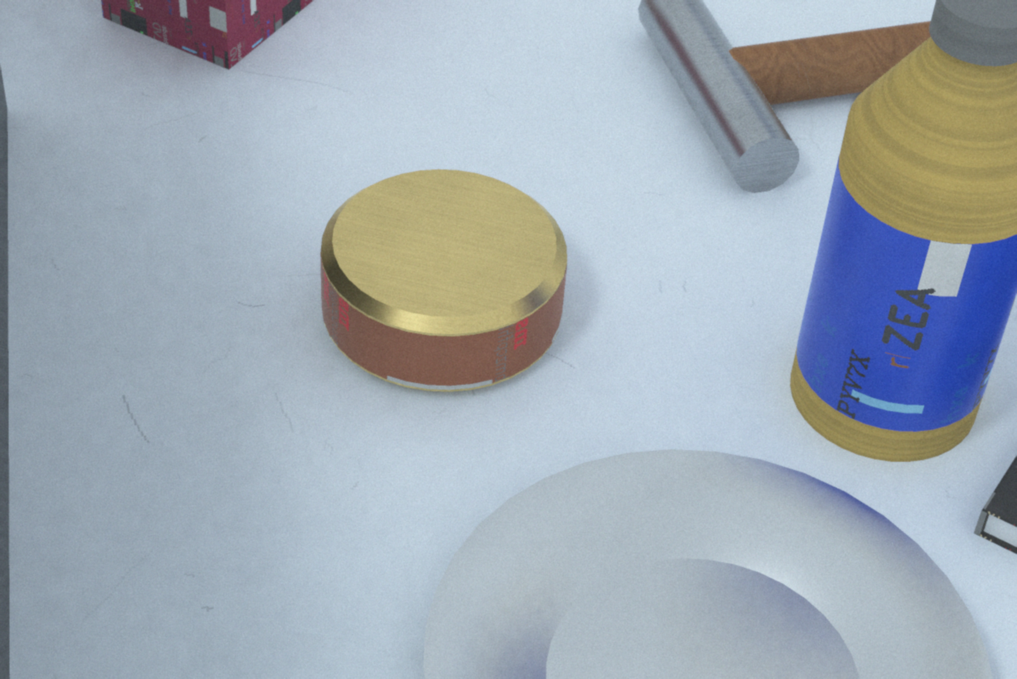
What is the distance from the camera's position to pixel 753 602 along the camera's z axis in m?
0.58

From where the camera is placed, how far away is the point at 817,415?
640mm

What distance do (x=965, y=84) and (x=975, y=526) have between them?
0.497ft

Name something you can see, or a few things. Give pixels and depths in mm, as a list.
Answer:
- bottle (918, 246): 573 mm

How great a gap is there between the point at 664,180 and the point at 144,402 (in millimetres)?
225

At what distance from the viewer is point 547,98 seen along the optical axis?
77.2cm

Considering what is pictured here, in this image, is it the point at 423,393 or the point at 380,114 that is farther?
the point at 380,114

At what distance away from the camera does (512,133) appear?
753 millimetres

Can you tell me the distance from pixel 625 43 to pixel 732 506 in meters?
0.27

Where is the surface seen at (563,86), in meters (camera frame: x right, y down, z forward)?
(0.023, -0.104, 0.778)

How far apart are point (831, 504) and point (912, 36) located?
0.25 m

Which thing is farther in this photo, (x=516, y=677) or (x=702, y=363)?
(x=702, y=363)

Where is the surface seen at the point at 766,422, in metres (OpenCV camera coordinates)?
(0.088, 0.028, 0.646)

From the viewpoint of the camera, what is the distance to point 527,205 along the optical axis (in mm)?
667

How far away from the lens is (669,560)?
1.952ft

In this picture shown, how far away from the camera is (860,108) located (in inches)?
22.85

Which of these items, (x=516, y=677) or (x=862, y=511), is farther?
(x=862, y=511)

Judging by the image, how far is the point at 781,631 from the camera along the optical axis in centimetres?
57.7
